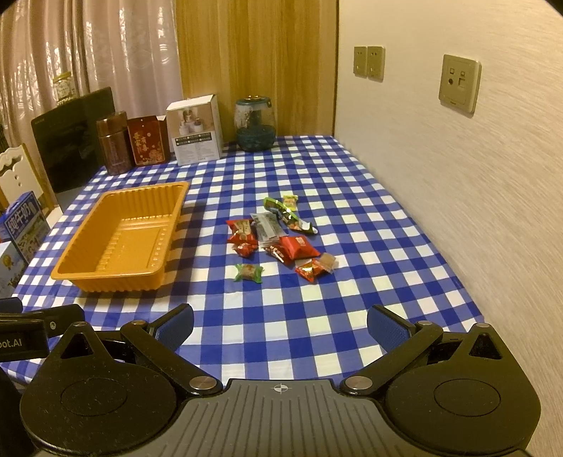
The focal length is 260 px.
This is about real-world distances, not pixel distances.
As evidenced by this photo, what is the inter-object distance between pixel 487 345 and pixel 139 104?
1917mm

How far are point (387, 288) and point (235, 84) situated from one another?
747 mm

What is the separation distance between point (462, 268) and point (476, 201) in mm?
117

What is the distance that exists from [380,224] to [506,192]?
0.853 feet

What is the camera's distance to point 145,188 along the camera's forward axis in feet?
1.707

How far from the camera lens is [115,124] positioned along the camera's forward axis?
0.667 metres

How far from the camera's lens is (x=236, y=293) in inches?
14.56

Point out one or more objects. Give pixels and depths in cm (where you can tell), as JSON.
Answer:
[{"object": "green packet", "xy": [287, 214], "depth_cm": 48.2}, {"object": "red-and-tan candy", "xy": [315, 267], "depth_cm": 38.5}, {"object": "clear-and-dark sachet", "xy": [268, 228]}, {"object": "red pillow pack", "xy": [299, 246], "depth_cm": 40.5}]

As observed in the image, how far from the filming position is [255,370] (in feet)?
0.900

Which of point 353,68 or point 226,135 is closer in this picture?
point 353,68

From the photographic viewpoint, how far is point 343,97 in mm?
779

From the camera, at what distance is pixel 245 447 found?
0.036 metres

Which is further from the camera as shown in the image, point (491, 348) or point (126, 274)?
point (126, 274)

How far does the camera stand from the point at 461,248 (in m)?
0.366

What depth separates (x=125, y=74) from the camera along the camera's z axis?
1276 millimetres

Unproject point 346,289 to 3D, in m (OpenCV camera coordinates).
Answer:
(0.094, 0.087, 0.369)

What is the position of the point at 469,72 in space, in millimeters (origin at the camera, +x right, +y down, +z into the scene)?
(276, -237, 267)

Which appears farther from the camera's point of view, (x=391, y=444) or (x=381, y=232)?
(x=381, y=232)
